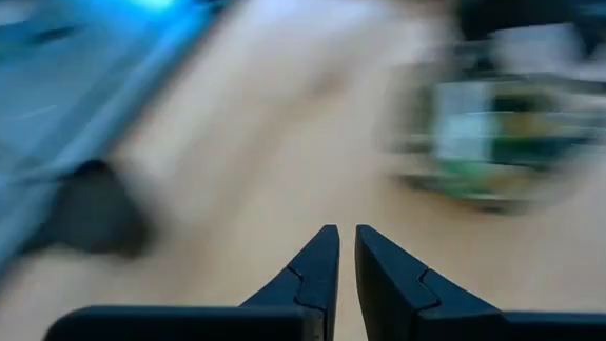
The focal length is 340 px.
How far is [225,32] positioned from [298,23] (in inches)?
5.48

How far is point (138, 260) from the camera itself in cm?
44.1

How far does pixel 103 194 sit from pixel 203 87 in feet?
0.842

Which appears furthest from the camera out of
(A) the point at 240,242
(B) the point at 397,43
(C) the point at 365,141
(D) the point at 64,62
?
(D) the point at 64,62

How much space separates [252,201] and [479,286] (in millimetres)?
291

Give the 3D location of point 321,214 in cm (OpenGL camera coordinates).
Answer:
(2.4, -5.6, -43.6)

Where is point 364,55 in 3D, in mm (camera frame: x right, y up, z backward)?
(101, 190, -565)

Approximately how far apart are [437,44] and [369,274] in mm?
561

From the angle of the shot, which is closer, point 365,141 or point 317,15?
point 365,141

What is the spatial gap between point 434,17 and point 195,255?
54.2 centimetres

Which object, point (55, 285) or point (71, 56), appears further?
point (71, 56)

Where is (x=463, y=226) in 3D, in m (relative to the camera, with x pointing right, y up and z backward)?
(0.192, -0.067, -0.399)

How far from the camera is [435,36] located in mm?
562

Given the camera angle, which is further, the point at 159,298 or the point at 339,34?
the point at 339,34

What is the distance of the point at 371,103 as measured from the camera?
0.512 metres

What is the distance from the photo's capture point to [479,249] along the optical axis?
15.08 inches

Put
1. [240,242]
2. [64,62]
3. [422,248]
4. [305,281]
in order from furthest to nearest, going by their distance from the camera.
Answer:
1. [64,62]
2. [240,242]
3. [422,248]
4. [305,281]

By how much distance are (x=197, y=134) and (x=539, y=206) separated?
0.476 metres

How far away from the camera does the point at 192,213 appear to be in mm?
465

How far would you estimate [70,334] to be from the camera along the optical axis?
3.6 cm

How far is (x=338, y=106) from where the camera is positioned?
0.519 m

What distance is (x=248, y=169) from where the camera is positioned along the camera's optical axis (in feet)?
1.594

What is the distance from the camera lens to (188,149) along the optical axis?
51.9 cm
